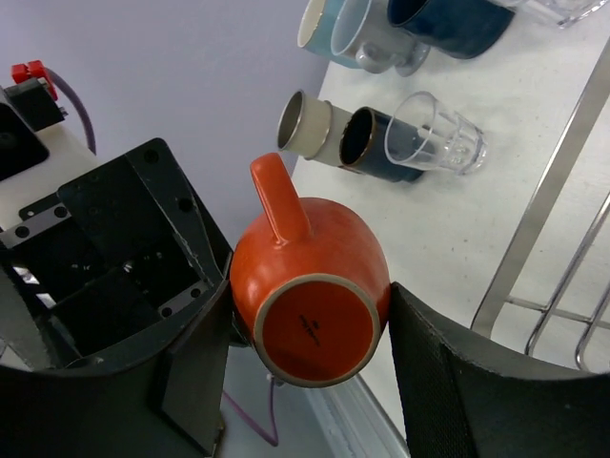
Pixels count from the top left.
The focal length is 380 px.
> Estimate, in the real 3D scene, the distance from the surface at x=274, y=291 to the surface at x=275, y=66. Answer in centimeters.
around 71.4 centimeters
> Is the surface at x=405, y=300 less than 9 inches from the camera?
yes
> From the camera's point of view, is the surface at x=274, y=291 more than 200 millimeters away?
no
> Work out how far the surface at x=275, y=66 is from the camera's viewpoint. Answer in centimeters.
around 72.5 centimeters
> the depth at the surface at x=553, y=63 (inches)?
around 11.2 inches
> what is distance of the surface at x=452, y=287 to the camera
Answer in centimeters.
around 32.9 centimeters
